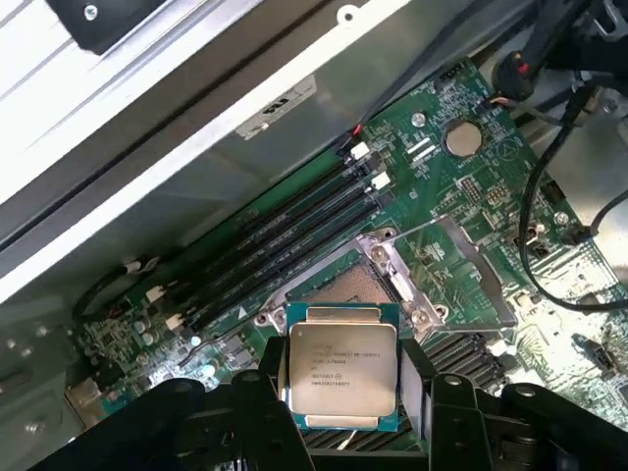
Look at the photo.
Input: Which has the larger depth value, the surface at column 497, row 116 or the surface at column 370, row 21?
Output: the surface at column 497, row 116
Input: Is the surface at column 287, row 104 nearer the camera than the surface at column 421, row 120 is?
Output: yes
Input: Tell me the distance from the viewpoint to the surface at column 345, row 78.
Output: 142 millimeters
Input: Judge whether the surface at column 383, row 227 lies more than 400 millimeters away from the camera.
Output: no
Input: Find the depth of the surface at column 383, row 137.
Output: 233 millimeters
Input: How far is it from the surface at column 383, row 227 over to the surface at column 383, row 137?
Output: 54 millimeters
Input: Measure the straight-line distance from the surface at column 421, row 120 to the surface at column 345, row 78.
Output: 101 millimeters
